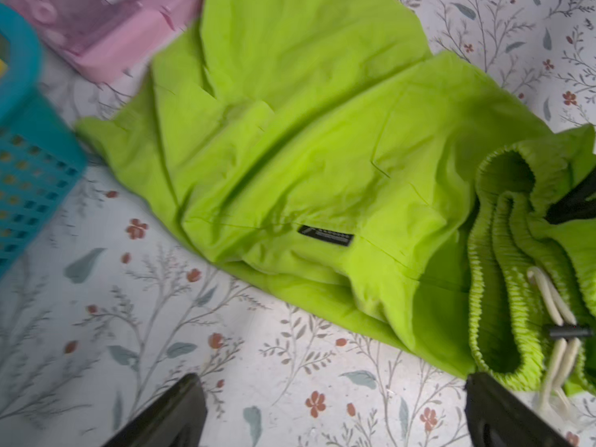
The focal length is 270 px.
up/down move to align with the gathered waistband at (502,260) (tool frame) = 2.0 centimeters down
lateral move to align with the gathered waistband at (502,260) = 12.6 centimeters right
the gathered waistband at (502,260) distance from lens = 20.1 centimeters
